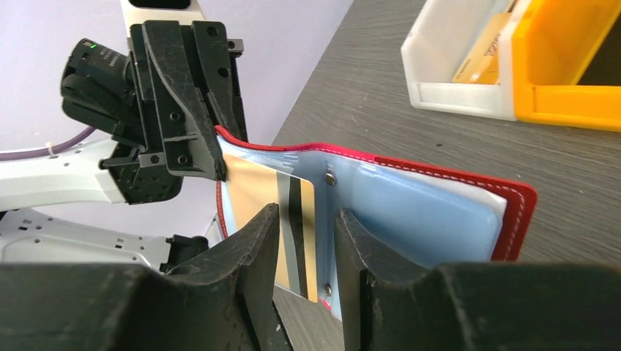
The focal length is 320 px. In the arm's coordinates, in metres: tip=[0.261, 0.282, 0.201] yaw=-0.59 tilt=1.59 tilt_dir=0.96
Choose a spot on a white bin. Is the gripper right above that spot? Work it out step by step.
White bin: at (451, 21)
Spot straight below the gripper: (305, 212)
Offset right in the image ~ 0.083 m
Offset up in the image ~ 0.260 m
Image right, in the arm's axes = (cos(yaw), sin(yaw)) = (cos(-0.59), sin(-0.59)) = (0.831, -0.556)
Image up, in the arm's axes = (-sin(yaw), cos(yaw)) = (0.556, 0.831)
Move = offset right * image right + offset up * image up = 0.083 * (0.831, -0.556) + 0.260 * (0.556, 0.831) = (0.214, 0.170) m
Goal = tip + move = (0.261, 0.282) + (0.214, 0.170) = (0.475, 0.452) m
Distance to move = sqrt(0.214**2 + 0.170**2) = 0.273 m
Lined up (within 0.02 m)? 0.273 >= 0.02, so no
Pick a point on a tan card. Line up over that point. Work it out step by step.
Tan card: at (259, 186)
Spot straight below the gripper: (305, 212)
Offset right in the image ~ -0.008 m
Offset up in the image ~ 0.009 m
Image right, in the arm's axes = (cos(yaw), sin(yaw)) = (cos(-0.59), sin(-0.59)) = (0.831, -0.556)
Image up, in the arm's axes = (-sin(yaw), cos(yaw)) = (0.556, 0.831)
Move = offset right * image right + offset up * image up = -0.008 * (0.831, -0.556) + 0.009 * (0.556, 0.831) = (-0.002, 0.012) m
Goal = tip + move = (0.261, 0.282) + (-0.002, 0.012) = (0.259, 0.294) m
Distance to move = sqrt((-0.002)**2 + 0.012**2) = 0.012 m
Lined up before moving (within 0.02 m)? 0.012 < 0.02, so yes
